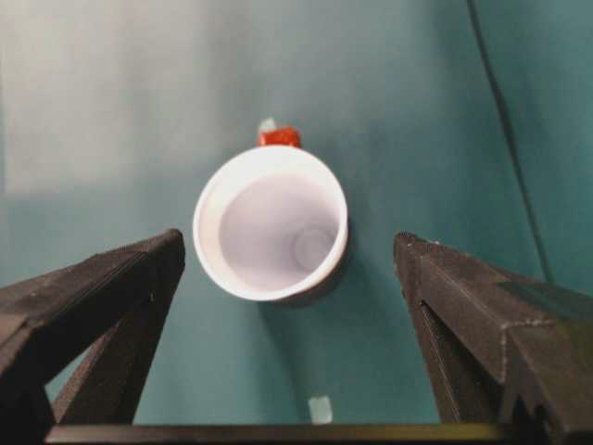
Estimate how far from the lens the scrap located at x=320, y=408 is.
(A) 55 cm
(B) 22 cm
(C) 35 cm
(D) 14 cm
C
camera to the cup located at x=271, y=223 distance pls
(A) 8 cm
(B) 35 cm
(C) 16 cm
B
Depth to the surface at x=434, y=68, please.
(A) 7 cm
(B) 39 cm
(C) 12 cm
(D) 22 cm
B
Need depth of the surface at x=415, y=148 from the camera.
(A) 38 cm
(B) 80 cm
A
Report the point-to-point distance between the scrap located at x=320, y=408 and the cup located at x=271, y=223.
(A) 6 cm
(B) 12 cm
B
From this vantage point, how far off is the surface at x=7, y=236?
(A) 39 cm
(B) 74 cm
(C) 140 cm
(D) 264 cm
A
What's the distance to the surface at x=366, y=121 from the camera position?
(A) 25 cm
(B) 39 cm
B
